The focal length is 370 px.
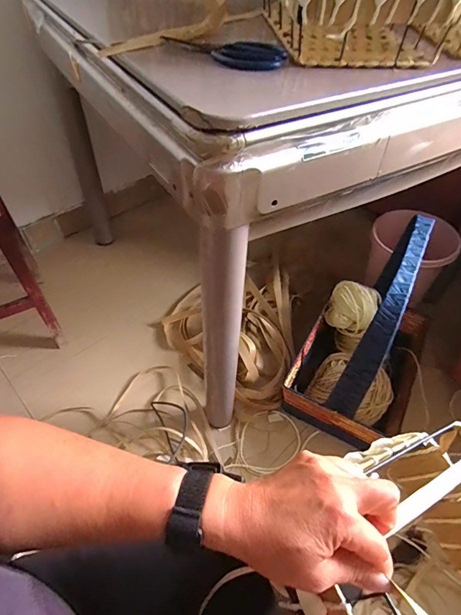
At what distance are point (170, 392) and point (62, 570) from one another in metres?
0.643

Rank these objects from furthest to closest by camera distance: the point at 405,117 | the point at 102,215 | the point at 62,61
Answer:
the point at 102,215 → the point at 62,61 → the point at 405,117

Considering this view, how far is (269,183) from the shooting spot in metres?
0.442

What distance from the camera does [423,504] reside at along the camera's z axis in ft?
1.058

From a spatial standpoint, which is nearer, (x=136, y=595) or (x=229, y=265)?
(x=136, y=595)

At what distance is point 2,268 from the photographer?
1.348 m

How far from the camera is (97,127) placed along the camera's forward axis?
4.224ft

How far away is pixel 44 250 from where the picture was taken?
1.409 meters

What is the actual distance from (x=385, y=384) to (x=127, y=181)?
1.191 m

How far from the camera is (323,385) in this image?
3.077 ft

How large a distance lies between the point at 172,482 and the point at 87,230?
4.626 ft

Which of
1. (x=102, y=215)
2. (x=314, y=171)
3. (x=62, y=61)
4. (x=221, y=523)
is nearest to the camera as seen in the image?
(x=221, y=523)

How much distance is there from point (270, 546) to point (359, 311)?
2.684 ft

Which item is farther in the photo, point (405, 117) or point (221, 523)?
point (405, 117)

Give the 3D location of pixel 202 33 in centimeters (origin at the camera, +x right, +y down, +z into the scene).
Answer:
(-4.1, -40.1, 54.6)

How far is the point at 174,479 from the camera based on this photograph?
0.287m

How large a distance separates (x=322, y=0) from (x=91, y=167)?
3.907 feet

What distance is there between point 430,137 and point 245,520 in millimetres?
572

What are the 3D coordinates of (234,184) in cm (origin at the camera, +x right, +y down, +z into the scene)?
(0.4, -14.0, 42.3)

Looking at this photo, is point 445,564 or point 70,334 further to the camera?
point 70,334

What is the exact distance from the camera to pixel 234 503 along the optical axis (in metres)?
0.274

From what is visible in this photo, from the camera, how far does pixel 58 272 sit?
1.398 metres

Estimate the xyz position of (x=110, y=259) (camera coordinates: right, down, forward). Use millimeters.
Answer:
(-471, -187, 1460)
